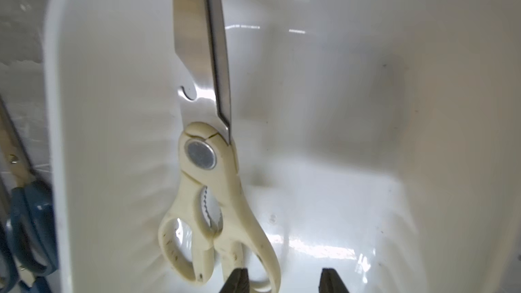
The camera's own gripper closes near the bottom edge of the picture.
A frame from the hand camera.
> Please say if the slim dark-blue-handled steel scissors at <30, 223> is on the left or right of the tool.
left
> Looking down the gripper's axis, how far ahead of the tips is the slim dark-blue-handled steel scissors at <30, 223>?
Roughly 79 millimeters.
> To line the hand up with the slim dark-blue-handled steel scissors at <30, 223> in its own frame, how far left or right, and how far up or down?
204 millimeters to the left and 47 millimeters down.
